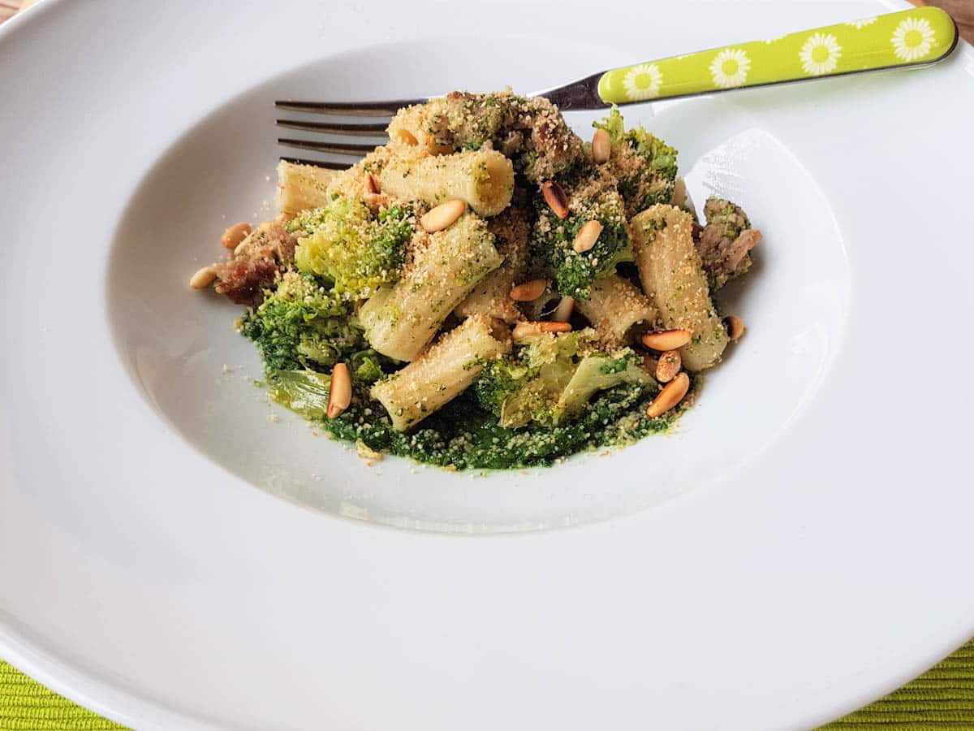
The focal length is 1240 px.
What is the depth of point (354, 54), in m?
0.379
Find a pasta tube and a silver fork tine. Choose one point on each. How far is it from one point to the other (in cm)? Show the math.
Pasta tube: at (678, 283), depth ≈ 32.8 cm
Silver fork tine: at (350, 106), depth ≈ 37.6 cm
Offset in the image plane ≈ 10.8 cm
Depth offset = 37.6 − 32.8 = 4.8 cm
Total distance = √(offset in the image plane² + depth offset²) = √(10.8² + 4.8²) = 11.8 cm
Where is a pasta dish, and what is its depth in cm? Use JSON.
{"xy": [486, 287], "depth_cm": 32.8}
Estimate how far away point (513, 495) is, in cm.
31.2
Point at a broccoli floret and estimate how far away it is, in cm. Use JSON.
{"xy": [552, 379], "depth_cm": 32.4}
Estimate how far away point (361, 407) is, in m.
0.336
